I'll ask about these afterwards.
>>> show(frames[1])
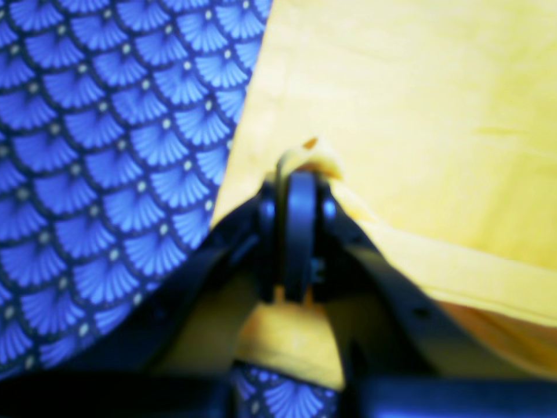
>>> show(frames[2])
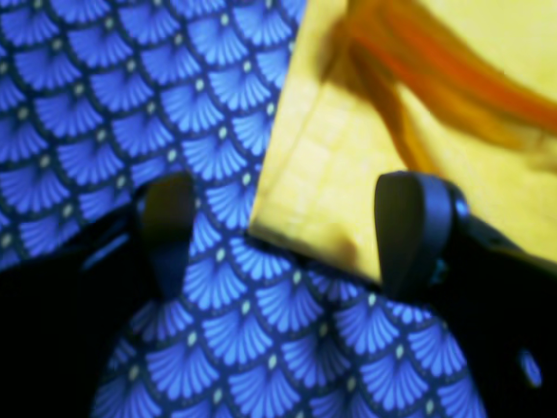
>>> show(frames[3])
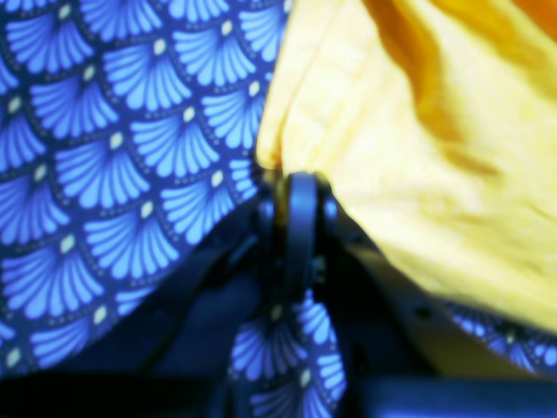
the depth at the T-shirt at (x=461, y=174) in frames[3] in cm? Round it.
13
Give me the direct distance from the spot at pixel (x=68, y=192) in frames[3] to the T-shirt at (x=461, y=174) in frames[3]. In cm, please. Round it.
16
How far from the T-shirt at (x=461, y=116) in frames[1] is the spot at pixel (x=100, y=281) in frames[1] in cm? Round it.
25
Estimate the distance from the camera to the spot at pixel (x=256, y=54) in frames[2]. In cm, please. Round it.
17
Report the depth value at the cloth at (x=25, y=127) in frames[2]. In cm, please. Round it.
16
